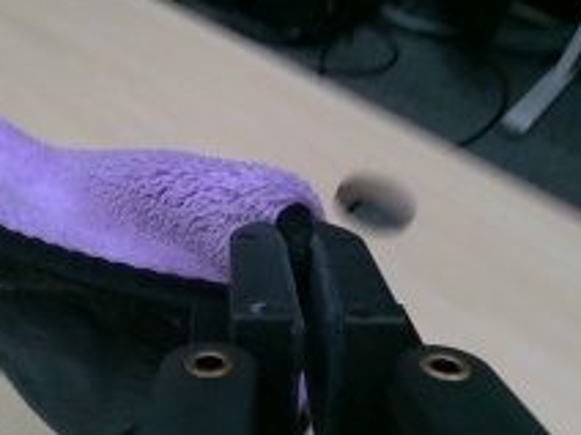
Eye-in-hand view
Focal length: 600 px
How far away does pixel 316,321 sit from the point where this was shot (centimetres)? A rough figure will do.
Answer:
It's 9cm away.
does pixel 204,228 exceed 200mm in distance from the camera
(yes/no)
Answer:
No.
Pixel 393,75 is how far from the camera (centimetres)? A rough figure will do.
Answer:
That's 185cm.
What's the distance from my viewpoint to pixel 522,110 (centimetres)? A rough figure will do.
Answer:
175cm or so.
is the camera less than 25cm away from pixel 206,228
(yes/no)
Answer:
Yes.
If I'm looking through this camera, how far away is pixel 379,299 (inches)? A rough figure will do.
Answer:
3in.
